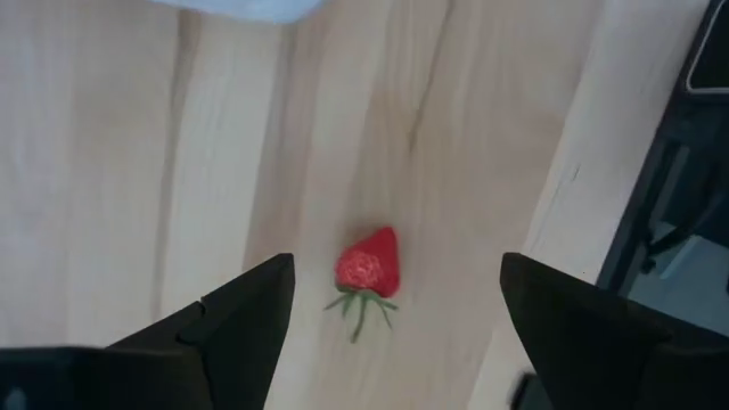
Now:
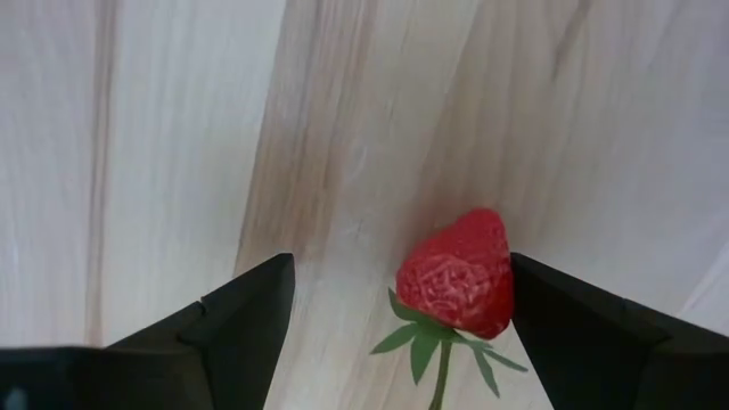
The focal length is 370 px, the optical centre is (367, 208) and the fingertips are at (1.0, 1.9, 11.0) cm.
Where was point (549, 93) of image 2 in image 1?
[409, 159]
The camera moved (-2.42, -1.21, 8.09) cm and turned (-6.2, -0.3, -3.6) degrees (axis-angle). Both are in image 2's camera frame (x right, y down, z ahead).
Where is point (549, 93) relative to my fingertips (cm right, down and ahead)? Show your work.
Match in image 1: (409, 159)
Lens distortion: small
Corrected for the turn = (409, 159) rotated by (6.2, 0.3, 3.6) degrees = (416, 120)
Shift in x = 416 − 549 = -133 px
Pixels from centre = 416 − 367 = 49 px
Depth = (focal length × move right − pixels from centre × move ahead) / shift = (370 × (-2.42) − 49 × 8.09) / (-133) = (-895.4 − 396.41) / (-133) = -1291.81 / (-133) = 9.7 cm
Right of the camera = (x − centre x) × depth / focal length = (549 − 367) × 9.7 / 370 = 4.8 cm
Down from the camera = (y − centre y) × depth / focal length = (93 − 208) × 9.7 / 370 = -3.0 cm
From the fingertips = (right, down, depth) − fingertips = (4.8, -3.0, 9.7) − (1.0, 1.9, 11.0) = (3.8, -4.9, -1.3) cm
Between the fingers? no
